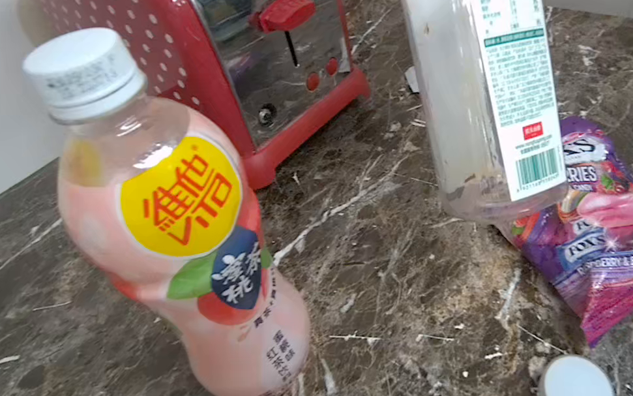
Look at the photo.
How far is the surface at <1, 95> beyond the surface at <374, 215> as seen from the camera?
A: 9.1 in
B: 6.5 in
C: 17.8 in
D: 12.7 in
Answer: B
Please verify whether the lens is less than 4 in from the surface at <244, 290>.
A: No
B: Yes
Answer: A
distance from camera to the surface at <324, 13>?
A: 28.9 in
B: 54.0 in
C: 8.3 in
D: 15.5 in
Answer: D
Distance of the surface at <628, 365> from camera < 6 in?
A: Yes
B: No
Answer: B
